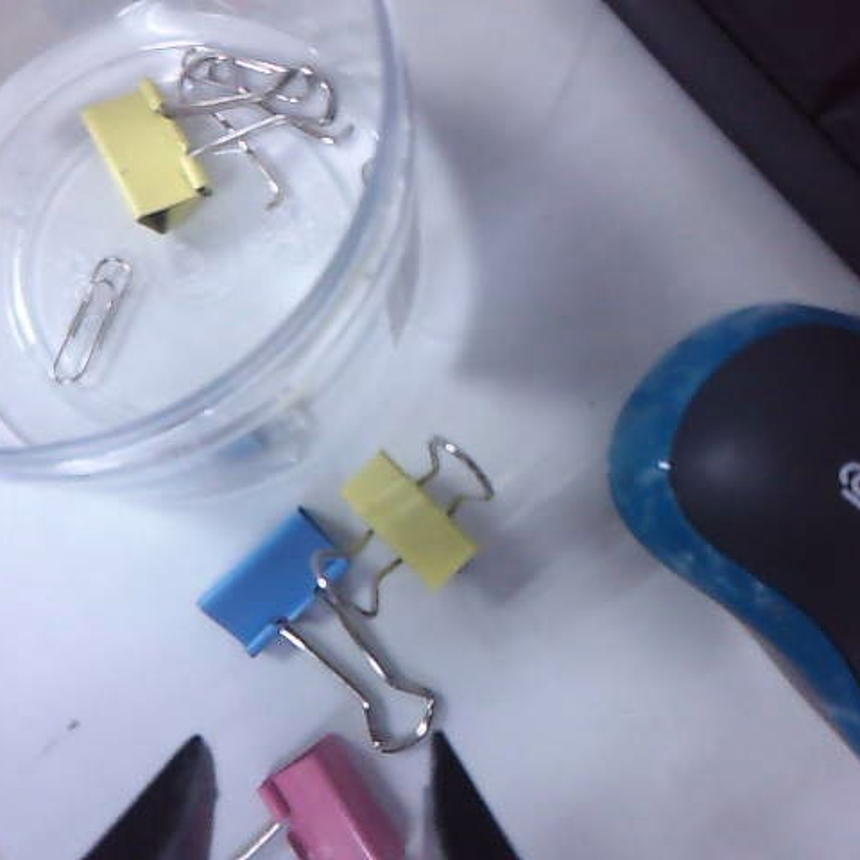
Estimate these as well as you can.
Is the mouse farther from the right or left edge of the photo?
left

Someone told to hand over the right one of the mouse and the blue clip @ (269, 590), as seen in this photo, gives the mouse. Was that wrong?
no

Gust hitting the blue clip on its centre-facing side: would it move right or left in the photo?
left

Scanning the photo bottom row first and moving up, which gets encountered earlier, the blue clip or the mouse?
the blue clip

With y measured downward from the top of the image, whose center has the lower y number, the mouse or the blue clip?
the mouse

